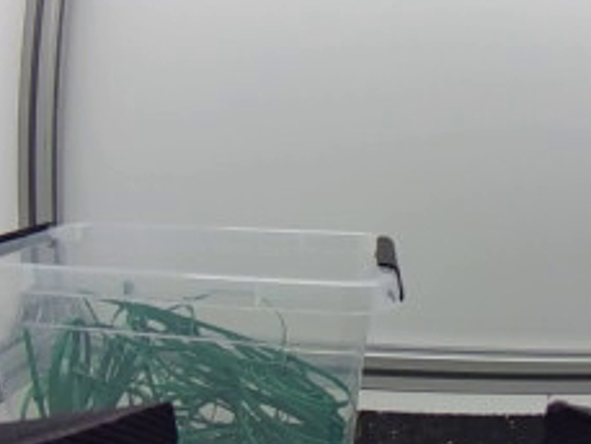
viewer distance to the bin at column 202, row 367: 0.32 m.
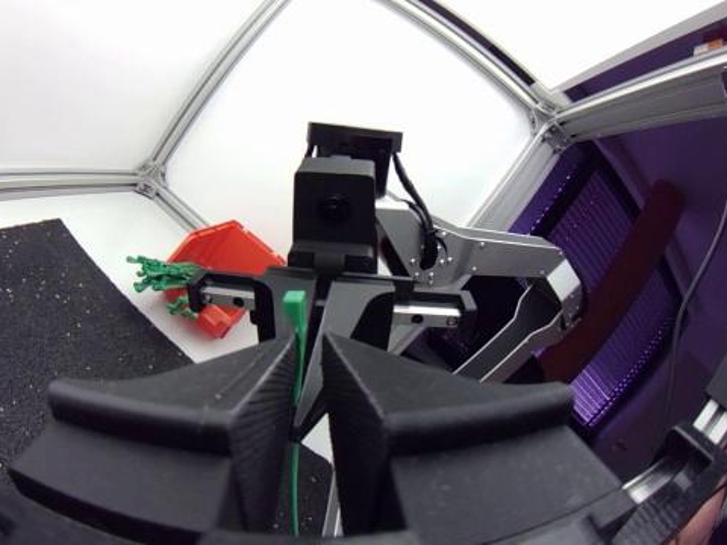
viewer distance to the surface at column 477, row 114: 0.71 m.
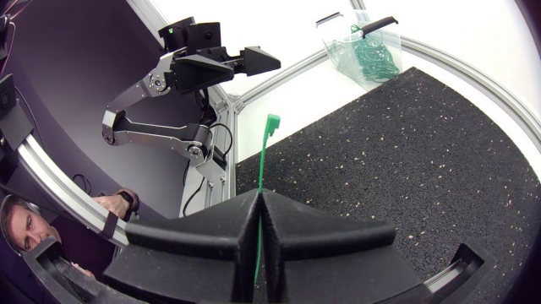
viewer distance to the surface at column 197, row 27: 0.24 m.
